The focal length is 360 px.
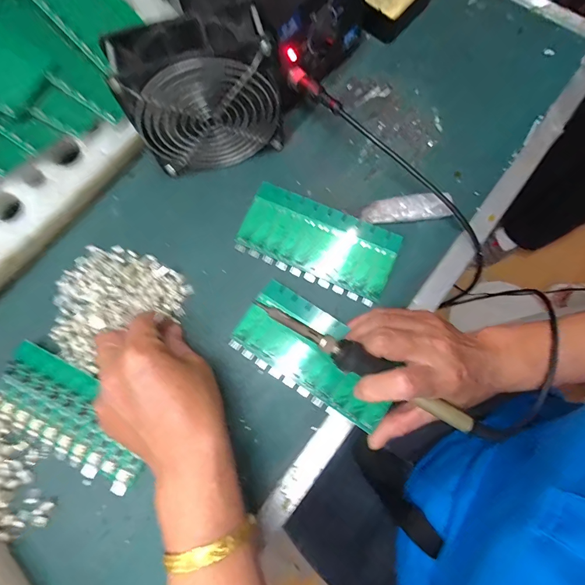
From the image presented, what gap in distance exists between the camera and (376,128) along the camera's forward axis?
35.5 centimetres

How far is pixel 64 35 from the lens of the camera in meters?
0.302

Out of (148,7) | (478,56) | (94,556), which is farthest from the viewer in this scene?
(478,56)

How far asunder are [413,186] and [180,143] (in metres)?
0.217

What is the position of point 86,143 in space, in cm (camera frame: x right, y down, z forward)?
(-18.9, -13.7, 32.6)

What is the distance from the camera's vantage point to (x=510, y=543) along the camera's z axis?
0.732 ft

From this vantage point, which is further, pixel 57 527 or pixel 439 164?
pixel 439 164

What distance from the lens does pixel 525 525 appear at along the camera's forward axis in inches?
8.52

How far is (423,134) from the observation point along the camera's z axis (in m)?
0.353

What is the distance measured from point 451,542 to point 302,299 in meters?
0.251

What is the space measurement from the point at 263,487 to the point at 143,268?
0.700 ft

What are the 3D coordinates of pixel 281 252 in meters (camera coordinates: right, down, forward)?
(-0.010, -0.037, 0.323)

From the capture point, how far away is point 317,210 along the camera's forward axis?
0.325 meters

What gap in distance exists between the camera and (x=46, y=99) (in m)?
0.301

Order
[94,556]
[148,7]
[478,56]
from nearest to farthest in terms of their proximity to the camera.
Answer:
[94,556] < [148,7] < [478,56]

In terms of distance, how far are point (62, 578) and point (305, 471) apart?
201 millimetres

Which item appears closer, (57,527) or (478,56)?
(57,527)

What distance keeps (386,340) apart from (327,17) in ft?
0.930

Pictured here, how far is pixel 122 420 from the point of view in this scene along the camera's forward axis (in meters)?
0.232

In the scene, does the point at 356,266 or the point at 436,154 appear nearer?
the point at 356,266

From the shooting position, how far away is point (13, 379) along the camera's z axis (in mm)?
295

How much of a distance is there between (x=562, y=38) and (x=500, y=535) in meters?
0.465

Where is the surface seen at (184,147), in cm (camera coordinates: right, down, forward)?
(-9.4, -12.6, 31.1)
